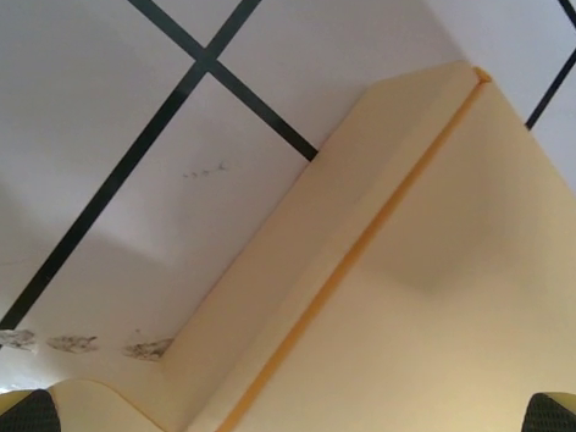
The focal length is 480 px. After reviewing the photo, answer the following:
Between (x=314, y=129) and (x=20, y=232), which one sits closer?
(x=20, y=232)

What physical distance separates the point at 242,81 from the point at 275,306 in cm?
6.2

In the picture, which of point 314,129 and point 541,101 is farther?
point 541,101

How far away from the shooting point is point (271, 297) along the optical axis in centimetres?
10.8

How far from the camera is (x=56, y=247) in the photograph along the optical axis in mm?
117

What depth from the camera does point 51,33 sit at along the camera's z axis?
0.110 meters

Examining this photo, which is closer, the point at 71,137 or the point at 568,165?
the point at 71,137

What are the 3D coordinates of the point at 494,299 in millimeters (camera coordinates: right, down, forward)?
(52, 21, 121)

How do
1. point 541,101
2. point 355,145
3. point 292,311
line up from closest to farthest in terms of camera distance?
point 292,311
point 355,145
point 541,101

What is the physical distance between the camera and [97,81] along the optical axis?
115 millimetres

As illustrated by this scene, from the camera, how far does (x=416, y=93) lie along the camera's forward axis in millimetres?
118

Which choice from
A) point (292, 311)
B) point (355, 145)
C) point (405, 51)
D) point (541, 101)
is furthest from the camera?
point (541, 101)

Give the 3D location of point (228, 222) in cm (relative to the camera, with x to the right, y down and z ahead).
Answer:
(-1.6, 0.2, 13.4)

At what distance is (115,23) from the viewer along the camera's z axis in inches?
4.53

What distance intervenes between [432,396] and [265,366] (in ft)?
0.154

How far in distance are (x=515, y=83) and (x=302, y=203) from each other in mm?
94

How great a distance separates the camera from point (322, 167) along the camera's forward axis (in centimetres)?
13.3

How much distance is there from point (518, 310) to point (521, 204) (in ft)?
0.094

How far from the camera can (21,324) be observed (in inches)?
4.56

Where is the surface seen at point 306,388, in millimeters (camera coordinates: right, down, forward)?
(4, 38, 103)

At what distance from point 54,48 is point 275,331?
81 mm

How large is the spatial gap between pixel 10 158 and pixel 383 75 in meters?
0.103

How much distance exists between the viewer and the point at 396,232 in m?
0.105
